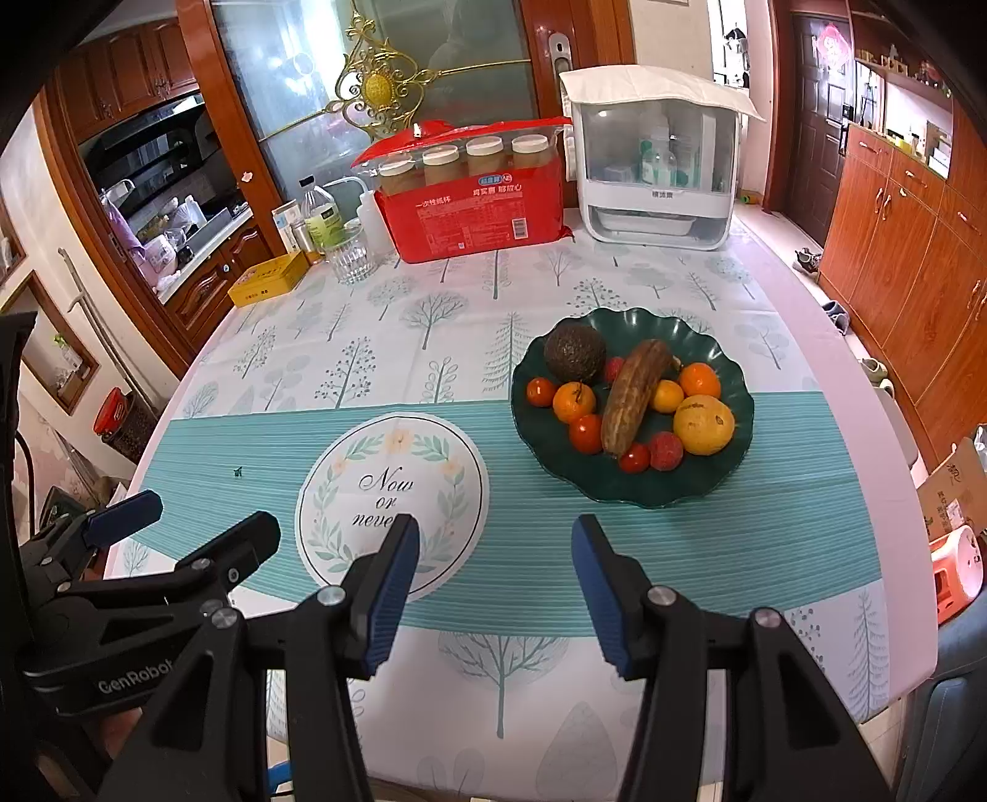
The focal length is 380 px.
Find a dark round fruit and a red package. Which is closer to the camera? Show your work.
Dark round fruit: at (574, 346), depth ~ 34.0 cm
Red package: at (509, 207), depth ~ 51.3 cm
Depths: 34.0 < 51.3
Answer: dark round fruit
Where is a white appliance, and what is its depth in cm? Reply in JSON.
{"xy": [652, 148], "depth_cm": 41.3}
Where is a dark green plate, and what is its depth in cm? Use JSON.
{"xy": [598, 477], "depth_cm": 30.3}
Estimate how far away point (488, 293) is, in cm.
51.2
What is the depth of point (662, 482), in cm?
29.0
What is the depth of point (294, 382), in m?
0.471
